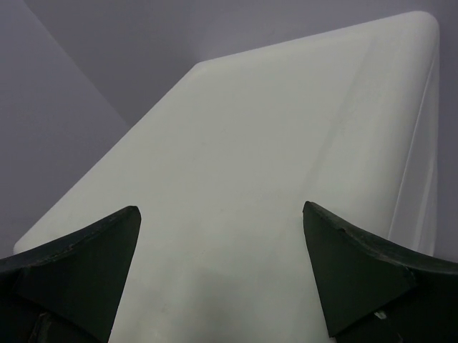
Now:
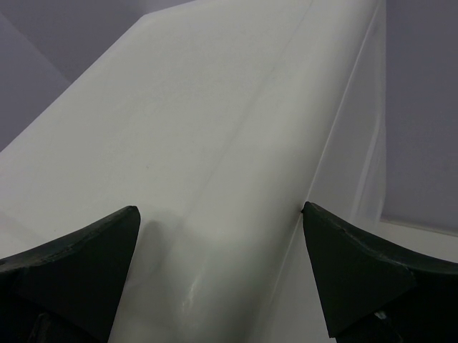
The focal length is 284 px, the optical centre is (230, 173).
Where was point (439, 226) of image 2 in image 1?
out of view
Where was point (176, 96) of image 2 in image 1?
[249, 138]
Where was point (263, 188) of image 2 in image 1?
hidden
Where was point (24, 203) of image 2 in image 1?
hidden
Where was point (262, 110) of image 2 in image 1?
[342, 153]
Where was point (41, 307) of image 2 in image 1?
on the gripper
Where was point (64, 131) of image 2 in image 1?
[139, 166]
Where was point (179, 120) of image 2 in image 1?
[256, 160]
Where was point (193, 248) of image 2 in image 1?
[294, 281]
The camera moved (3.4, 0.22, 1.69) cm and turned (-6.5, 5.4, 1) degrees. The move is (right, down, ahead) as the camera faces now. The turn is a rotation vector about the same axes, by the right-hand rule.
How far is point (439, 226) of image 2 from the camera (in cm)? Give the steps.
Match in image 1: out of view, so can't triangulate
Depth by eye ≈ 52.1 cm
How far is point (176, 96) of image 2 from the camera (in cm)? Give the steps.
Match in image 1: (249, 138)
Lens distortion: small
Without the rotation = (249, 138) rotated by (6.5, -5.4, -1) degrees = (221, 105)
Disparity in x = 221 - 176 = 45 px
Pixels from centre = 221 - 230 = -9 px
Depth = (focal length × move right - pixels from centre × move ahead) / disparity = (284 × 3.4 - (-9) × 1.69) / 45 = (965.6 - (-15.21)) / 45 = 980.81 / 45 = 21.8 cm
